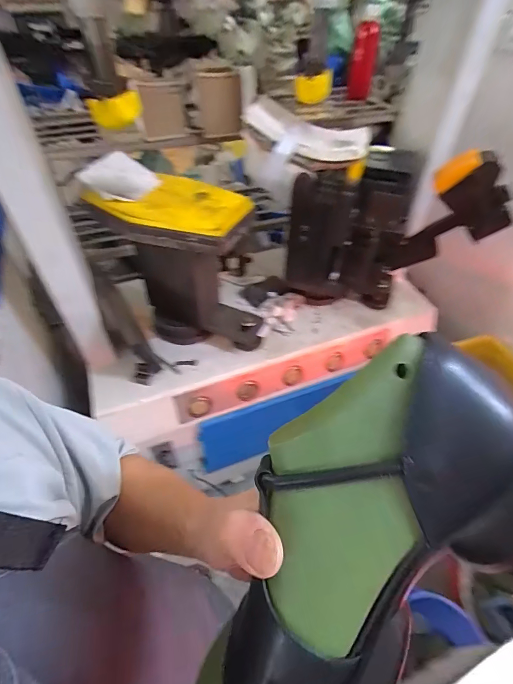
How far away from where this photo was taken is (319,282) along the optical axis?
104.6 cm

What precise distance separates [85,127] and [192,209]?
23.39 inches

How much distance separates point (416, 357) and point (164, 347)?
0.90 meters

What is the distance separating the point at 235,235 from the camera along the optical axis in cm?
76.1

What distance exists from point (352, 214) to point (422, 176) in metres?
0.24

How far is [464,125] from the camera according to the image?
1.09 metres

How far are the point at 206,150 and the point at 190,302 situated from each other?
1.73 m

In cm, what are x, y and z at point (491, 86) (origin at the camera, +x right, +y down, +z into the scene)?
(70.4, -76.4, 107.0)

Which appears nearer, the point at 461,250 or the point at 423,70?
the point at 423,70

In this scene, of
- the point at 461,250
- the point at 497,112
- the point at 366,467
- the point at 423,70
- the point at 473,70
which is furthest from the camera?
the point at 461,250

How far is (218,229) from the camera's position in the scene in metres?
0.71

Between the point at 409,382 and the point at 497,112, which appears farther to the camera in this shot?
the point at 497,112

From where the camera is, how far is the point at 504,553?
17.1 centimetres

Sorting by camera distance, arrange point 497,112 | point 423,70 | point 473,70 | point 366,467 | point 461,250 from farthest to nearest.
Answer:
1. point 461,250
2. point 497,112
3. point 423,70
4. point 473,70
5. point 366,467

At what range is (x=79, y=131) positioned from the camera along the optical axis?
3.534 ft

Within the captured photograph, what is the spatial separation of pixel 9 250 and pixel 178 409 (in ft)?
2.19

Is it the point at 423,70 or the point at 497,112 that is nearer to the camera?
the point at 423,70

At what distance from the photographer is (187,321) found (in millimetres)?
1046

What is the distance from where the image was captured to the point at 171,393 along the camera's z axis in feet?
3.02

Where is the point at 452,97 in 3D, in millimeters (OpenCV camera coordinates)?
(444, -553, 808)

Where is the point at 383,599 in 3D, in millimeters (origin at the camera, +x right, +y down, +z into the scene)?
(62, 125, 174)

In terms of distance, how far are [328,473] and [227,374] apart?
80.4cm

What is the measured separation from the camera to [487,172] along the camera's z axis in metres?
0.79
